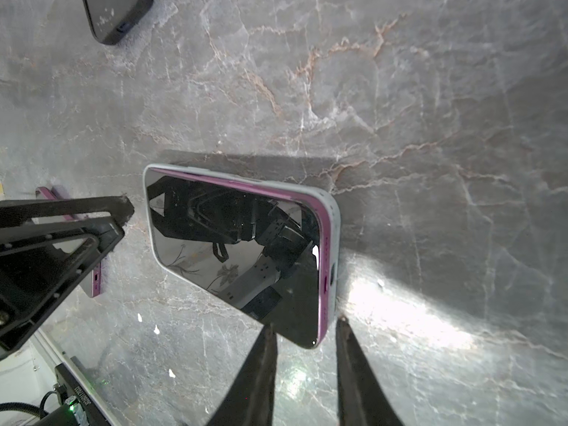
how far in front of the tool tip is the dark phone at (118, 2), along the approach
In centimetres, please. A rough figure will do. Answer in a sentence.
The along-axis distance from the fingertips to the dark phone at (118, 2) works out to 14 centimetres.
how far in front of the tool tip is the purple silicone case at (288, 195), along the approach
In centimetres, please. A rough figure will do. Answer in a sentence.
The along-axis distance from the fingertips to the purple silicone case at (288, 195) works out to 4 centimetres.
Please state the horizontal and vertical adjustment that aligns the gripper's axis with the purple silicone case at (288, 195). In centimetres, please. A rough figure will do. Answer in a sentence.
To center the purple silicone case at (288, 195) on the tool axis, the gripper moves 1 centimetre left and 4 centimetres up.
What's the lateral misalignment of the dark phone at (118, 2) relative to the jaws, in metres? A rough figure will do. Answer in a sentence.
To line the gripper up with the dark phone at (118, 2), it needs to move 0.12 metres left.
